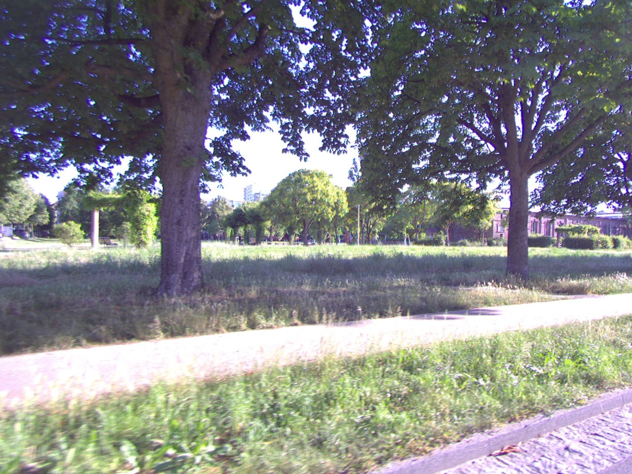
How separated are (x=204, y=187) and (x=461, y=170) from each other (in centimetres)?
886

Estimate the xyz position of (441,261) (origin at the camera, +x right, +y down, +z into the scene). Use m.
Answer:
(5.68, 1.06, 17.54)

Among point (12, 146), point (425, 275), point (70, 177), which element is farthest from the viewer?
point (425, 275)

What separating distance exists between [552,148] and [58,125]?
14926mm

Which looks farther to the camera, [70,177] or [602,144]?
[602,144]

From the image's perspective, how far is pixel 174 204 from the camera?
7.14 metres

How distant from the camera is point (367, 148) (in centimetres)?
1021

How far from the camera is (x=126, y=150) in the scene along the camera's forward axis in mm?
9216

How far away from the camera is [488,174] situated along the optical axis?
45.9 feet

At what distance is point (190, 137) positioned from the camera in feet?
23.6

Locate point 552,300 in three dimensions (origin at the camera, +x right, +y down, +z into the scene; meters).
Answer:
(5.37, 1.39, 8.73)

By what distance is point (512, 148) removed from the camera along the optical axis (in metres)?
11.6

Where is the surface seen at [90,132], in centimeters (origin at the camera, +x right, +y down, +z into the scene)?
(-466, -209, 840)

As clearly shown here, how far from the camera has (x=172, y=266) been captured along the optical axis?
7.18m

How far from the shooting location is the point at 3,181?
880 cm

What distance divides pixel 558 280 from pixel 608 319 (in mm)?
4871

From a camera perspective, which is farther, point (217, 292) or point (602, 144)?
point (602, 144)

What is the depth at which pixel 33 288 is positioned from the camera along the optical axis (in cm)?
730

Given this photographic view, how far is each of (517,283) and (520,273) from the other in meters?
1.23

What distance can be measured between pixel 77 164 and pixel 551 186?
16.7 m

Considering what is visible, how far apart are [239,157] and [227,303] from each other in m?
4.60

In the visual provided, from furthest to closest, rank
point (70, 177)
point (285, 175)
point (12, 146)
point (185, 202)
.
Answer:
point (285, 175)
point (70, 177)
point (12, 146)
point (185, 202)

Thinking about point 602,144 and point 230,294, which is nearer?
point 230,294
